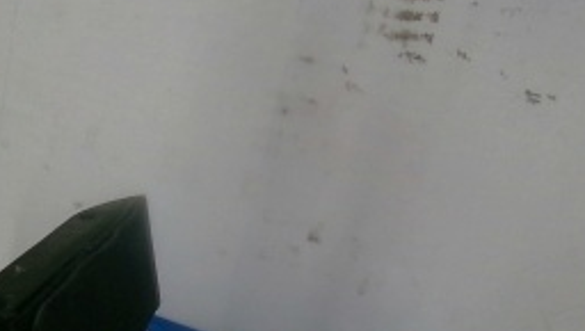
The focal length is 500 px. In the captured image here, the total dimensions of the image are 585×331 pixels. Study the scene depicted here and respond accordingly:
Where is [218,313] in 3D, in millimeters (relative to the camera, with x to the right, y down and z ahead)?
(-46, 93, 306)

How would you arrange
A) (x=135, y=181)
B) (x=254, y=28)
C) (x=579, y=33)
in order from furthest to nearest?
(x=135, y=181) > (x=254, y=28) > (x=579, y=33)

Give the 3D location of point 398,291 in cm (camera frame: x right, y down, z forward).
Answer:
(6.2, 7.3, 28.0)

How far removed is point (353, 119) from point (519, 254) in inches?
4.70

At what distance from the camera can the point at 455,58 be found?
267 millimetres

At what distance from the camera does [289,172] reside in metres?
0.292

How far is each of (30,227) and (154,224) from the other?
0.289 ft

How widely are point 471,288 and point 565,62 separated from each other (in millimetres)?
132

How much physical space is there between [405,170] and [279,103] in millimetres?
81

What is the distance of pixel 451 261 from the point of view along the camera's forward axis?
27.2cm

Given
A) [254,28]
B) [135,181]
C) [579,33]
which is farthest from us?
[135,181]

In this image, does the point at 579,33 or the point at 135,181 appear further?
the point at 135,181

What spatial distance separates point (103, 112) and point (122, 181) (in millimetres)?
44

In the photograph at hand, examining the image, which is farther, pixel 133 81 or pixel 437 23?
pixel 133 81

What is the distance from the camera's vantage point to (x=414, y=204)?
27.6cm

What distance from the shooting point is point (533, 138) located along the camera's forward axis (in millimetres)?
260

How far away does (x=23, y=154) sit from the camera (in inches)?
13.11

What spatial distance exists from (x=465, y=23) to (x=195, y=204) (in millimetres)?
186

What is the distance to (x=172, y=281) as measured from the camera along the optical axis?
313 mm

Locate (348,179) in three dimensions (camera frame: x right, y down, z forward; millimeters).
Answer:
(32, 8, 284)

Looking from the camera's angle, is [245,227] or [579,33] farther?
[245,227]

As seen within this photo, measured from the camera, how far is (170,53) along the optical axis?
30.6 cm

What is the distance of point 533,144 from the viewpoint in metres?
0.260
